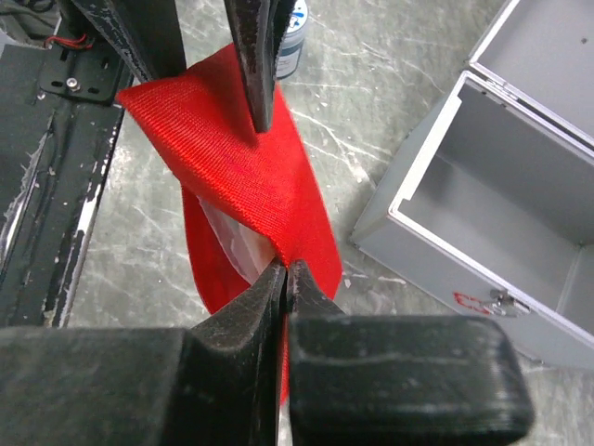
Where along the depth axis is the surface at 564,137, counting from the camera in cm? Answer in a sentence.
In this image, the depth of the surface at 564,137 is roughly 32.1cm.
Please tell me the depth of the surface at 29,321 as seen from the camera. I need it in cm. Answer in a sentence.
By my estimate, the surface at 29,321 is 31.7cm from the camera.
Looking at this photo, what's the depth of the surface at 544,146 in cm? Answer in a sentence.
From the viewpoint of this photo, the surface at 544,146 is 33.9cm away.
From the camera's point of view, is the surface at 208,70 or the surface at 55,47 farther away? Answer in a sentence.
Seen from the camera, of the surface at 55,47 and the surface at 208,70 the further one is the surface at 55,47.
